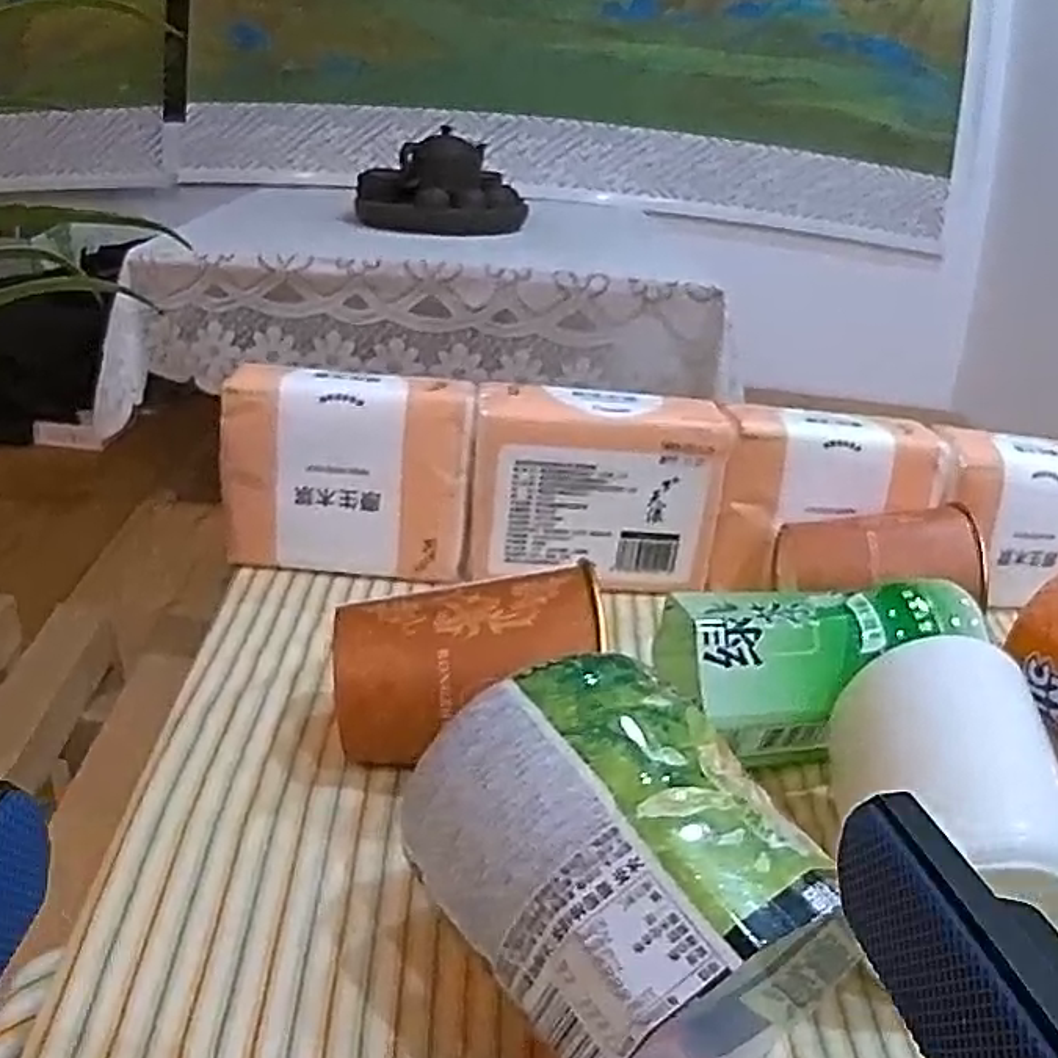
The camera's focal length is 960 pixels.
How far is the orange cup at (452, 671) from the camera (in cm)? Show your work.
Physical size: about 8.6 cm
Edge pixels: (333, 693), (600, 645)
Apparent size = sqrt((600 - 333)^2 + (693 - 645)^2) = 271 px
Depth = focal length * physical size / apparent size = 960 * 8.6 / 271 = 30.5 cm
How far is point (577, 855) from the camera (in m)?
0.196
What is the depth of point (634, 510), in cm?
43.1
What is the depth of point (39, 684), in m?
0.391
